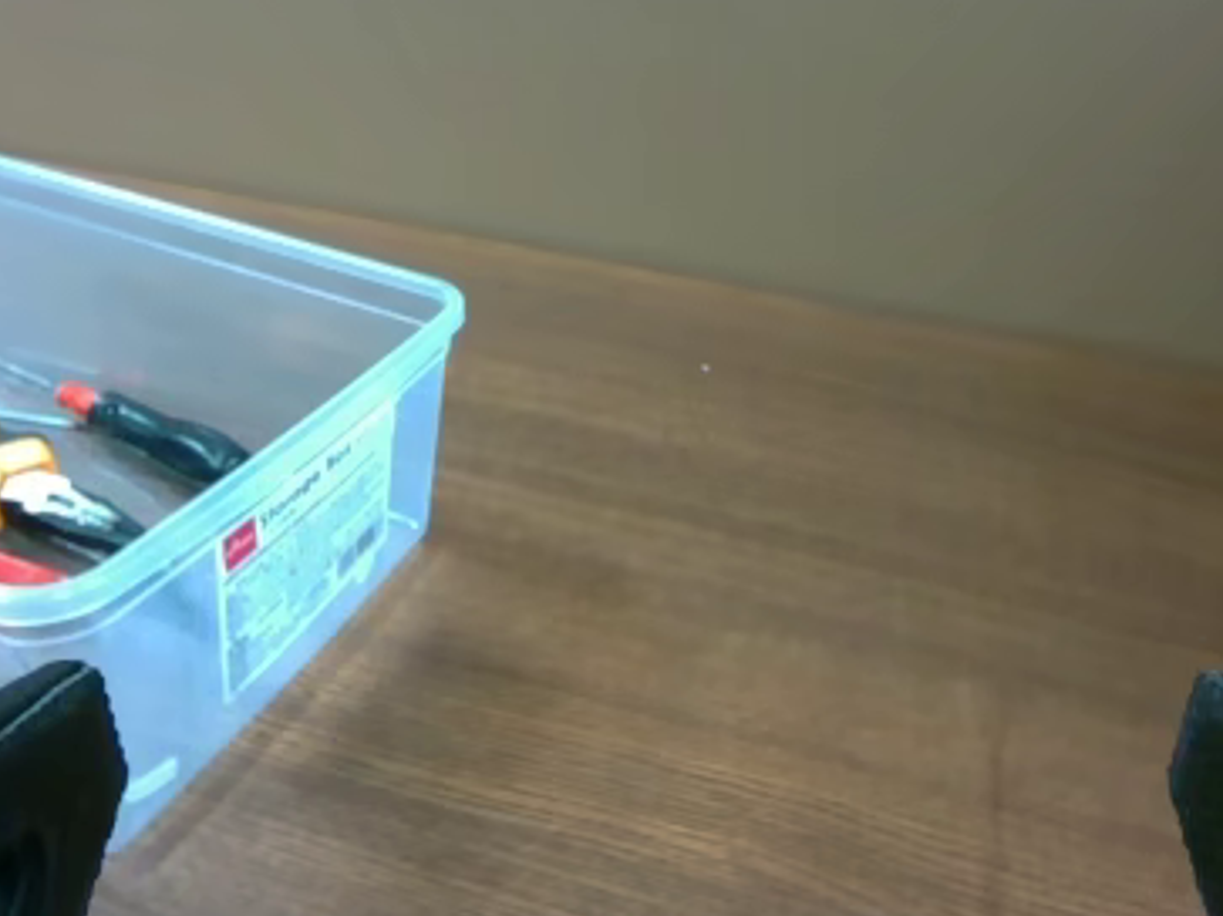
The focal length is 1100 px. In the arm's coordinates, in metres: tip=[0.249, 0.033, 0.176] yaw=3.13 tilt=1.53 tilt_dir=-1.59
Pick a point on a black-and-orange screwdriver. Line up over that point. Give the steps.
Black-and-orange screwdriver: at (170, 439)
Spot straight below the gripper: below the image
Error right in the image ≈ -0.162 m
Error up in the image ≈ 0.276 m
Image right, in the arm's axes = (cos(yaw), sin(yaw)) = (cos(3.13), sin(3.13)) = (-1.000, 0.012)
Image up, in the arm's axes = (-sin(yaw), cos(yaw)) = (-0.012, -1.000)
Move = error right × image right + error up × image up = -0.162 × (-1.000, 0.012) + 0.276 × (-0.012, -1.000) = (0.159, -0.278) m
New position = tip + move = (0.249, 0.033) + (0.159, -0.278) = (0.408, -0.245) m
Length of the move = √(0.159² + (-0.278)²) = 0.320 m
Lined up already (within 0.02 m)? 0.320 ≥ 0.02, so no
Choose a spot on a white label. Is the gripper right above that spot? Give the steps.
White label: at (298, 550)
Spot straight below the gripper: below the image
Error right in the image ≈ -0.085 m
Error up in the image ≈ 0.178 m
Image right, in the arm's axes = (cos(yaw), sin(yaw)) = (cos(3.13), sin(3.13)) = (-1.000, 0.012)
Image up, in the arm's axes = (-sin(yaw), cos(yaw)) = (-0.012, -1.000)
Move = error right × image right + error up × image up = -0.085 × (-1.000, 0.012) + 0.178 × (-0.012, -1.000) = (0.083, -0.179) m
New position = tip + move = (0.249, 0.033) + (0.083, -0.179) = (0.332, -0.146) m
Length of the move = √(0.083² + (-0.179)²) = 0.197 m
Lined up (within 0.02 m)? 0.197 ≥ 0.02, so no
